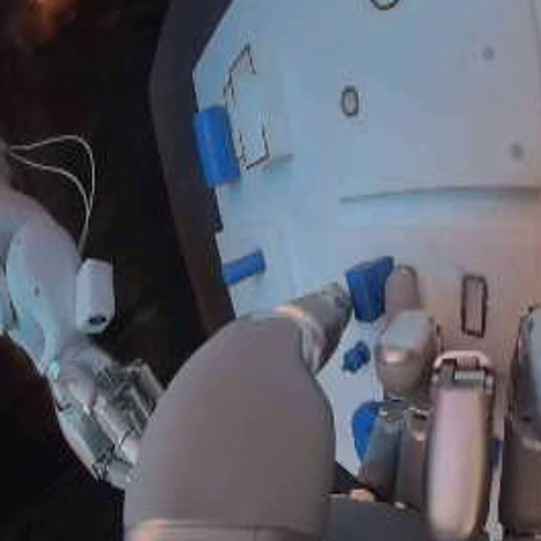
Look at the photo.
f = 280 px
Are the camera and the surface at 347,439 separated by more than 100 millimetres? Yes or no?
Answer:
Yes
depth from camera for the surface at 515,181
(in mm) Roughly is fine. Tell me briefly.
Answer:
75 millimetres or so.
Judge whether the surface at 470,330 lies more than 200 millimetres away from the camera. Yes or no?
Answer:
No
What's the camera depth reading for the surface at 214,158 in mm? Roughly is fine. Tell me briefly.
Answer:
250 millimetres.
